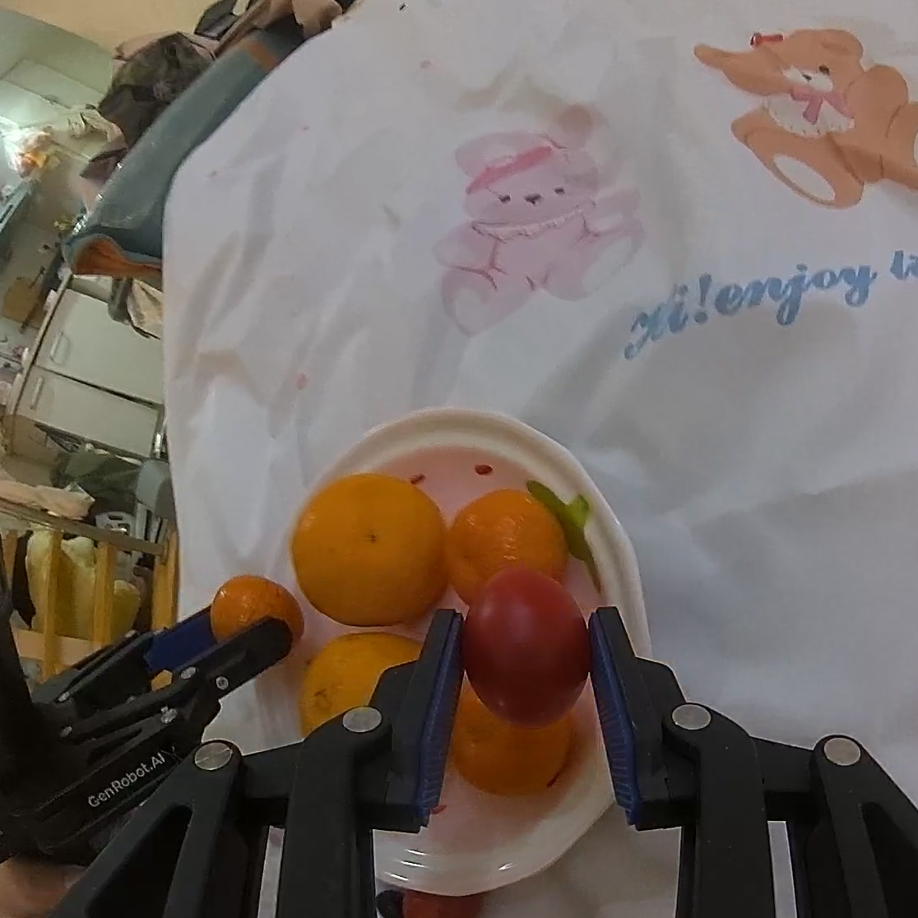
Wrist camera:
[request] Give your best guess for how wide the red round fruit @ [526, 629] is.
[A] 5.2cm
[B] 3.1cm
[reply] B
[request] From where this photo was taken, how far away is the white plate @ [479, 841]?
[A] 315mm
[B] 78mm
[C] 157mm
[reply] C
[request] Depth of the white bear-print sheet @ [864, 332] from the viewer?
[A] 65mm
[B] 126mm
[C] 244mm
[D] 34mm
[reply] B
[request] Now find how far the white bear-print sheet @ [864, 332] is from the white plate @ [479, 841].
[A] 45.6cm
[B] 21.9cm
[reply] B
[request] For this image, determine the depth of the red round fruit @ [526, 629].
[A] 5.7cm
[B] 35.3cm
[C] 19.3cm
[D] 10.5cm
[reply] D
